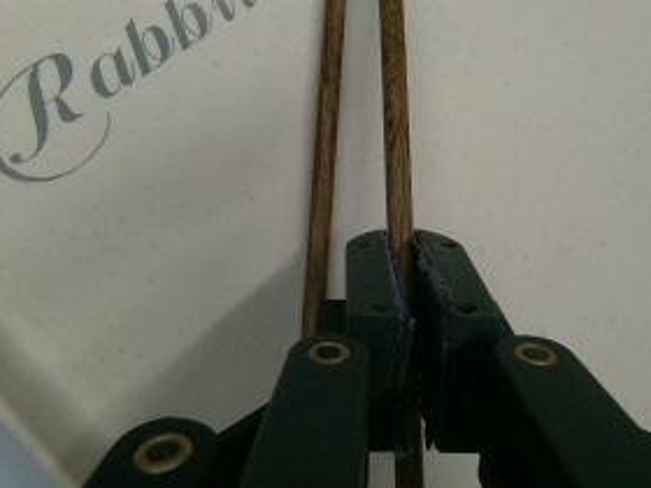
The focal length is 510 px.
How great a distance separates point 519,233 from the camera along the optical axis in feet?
0.443

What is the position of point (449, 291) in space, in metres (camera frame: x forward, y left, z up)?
(0.081, -0.020, -0.008)

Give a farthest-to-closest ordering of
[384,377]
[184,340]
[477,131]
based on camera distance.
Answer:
1. [477,131]
2. [184,340]
3. [384,377]

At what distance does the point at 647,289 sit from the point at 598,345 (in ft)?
0.077

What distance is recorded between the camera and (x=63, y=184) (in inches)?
4.97

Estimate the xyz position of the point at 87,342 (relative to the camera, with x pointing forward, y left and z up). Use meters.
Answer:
(0.115, 0.053, -0.022)

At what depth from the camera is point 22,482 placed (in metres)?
0.105

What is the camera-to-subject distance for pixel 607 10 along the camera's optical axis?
167 millimetres

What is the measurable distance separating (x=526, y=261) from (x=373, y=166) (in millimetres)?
49

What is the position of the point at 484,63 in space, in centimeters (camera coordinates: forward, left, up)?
(15.3, -5.0, 5.6)

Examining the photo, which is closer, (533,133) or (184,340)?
(184,340)

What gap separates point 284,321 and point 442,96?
0.266ft

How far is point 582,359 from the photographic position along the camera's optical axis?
0.125m

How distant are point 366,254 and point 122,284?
62mm

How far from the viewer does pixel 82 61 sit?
13.8cm

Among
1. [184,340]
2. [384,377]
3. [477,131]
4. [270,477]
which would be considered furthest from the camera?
[477,131]

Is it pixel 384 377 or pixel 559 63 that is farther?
pixel 559 63

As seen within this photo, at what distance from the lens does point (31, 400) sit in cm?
10.5

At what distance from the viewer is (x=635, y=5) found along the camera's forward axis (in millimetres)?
170

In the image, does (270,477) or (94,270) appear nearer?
(270,477)

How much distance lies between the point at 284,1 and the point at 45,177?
85 millimetres

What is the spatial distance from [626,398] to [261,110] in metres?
0.122

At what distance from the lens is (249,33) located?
14.7 centimetres
